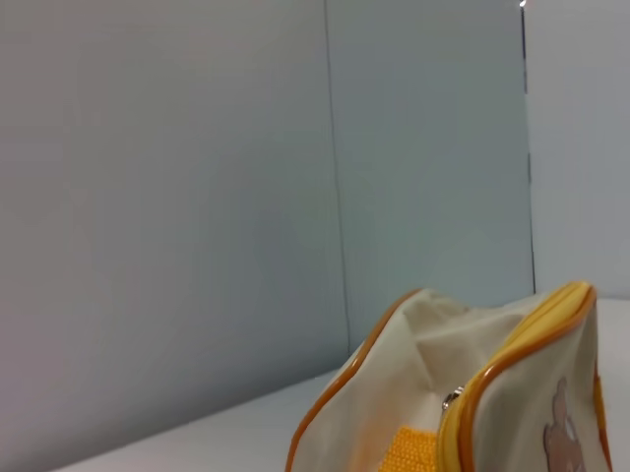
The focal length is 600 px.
Q: I want the depth gap: how far behind the point at (270, 166) is the point at (435, 290)? Use a full sentence.
A: The depth offset of the point at (435, 290) relative to the point at (270, 166) is 7.2 in.
Q: For this image, determine the depth of the point at (161, 358). Use a full sentence.
A: In camera coordinates, the point at (161, 358) has a depth of 20.4 in.
Q: Is the point at (244, 332) further back in the scene than the point at (361, 279)? Answer yes or no.
A: no
Q: At what distance from the camera does the point at (218, 227) appear? Use a full sentence.
A: From the look of it, the point at (218, 227) is 21.9 in from the camera.
Q: How far does the camera sit from the point at (272, 80)? Use a full sentence.
A: The camera sees the point at (272, 80) at a depth of 23.7 in.
Q: Straight-line distance, the point at (435, 290) to the point at (361, 279)? Use a full sentence.
A: Between the point at (435, 290) and the point at (361, 279), the distance is 5.6 in.
Q: dist the point at (270, 166) to the point at (161, 358)? Use a full sentence.
A: A string stretched from the point at (270, 166) to the point at (161, 358) would measure 8.4 in.
